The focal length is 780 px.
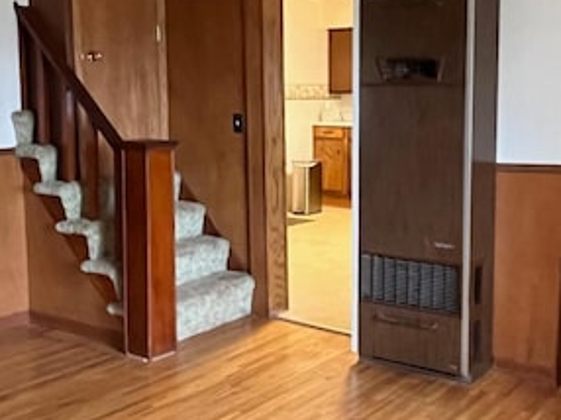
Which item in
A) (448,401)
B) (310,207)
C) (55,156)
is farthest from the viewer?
(310,207)

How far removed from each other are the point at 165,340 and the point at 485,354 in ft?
5.32

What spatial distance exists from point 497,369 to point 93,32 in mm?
2913

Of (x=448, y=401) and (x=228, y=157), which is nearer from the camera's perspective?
(x=448, y=401)

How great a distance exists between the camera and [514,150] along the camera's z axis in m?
3.71

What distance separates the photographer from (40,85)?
453 cm

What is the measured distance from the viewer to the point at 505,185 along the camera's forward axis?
12.3 feet

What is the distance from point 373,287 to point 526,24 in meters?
1.46

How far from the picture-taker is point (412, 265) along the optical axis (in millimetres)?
3738

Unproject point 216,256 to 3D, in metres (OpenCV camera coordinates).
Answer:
(-0.39, 0.28, 4.80)

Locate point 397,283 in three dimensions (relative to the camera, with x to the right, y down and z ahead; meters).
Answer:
(0.57, 0.36, 3.81)

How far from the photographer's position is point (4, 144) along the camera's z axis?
457 centimetres

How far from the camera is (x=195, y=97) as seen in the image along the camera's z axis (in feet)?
16.0

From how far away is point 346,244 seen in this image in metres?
6.95

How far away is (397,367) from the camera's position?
12.6 feet

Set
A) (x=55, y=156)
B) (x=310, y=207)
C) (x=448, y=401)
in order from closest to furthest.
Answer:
(x=448, y=401) → (x=55, y=156) → (x=310, y=207)

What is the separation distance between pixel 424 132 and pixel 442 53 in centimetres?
37

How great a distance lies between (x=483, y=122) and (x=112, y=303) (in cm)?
214

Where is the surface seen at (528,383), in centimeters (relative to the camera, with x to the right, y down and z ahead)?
(117, 82, 370)

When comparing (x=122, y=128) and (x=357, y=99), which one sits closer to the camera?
(x=357, y=99)

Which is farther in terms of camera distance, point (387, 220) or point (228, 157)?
point (228, 157)

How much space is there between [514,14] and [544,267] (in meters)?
1.20

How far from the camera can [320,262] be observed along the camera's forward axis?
6.28m
